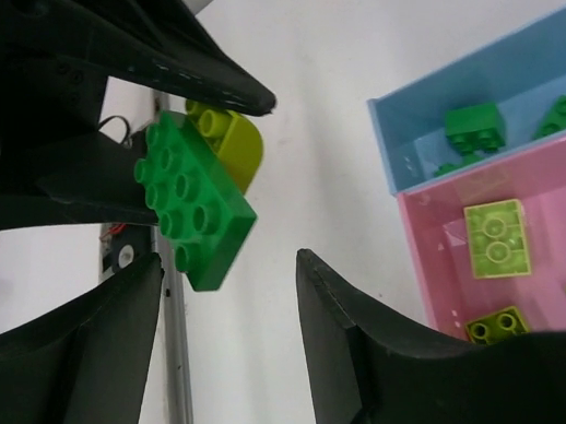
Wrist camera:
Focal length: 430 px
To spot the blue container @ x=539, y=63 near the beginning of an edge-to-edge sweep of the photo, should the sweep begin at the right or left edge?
Right
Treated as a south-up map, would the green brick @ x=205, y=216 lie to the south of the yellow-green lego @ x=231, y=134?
No
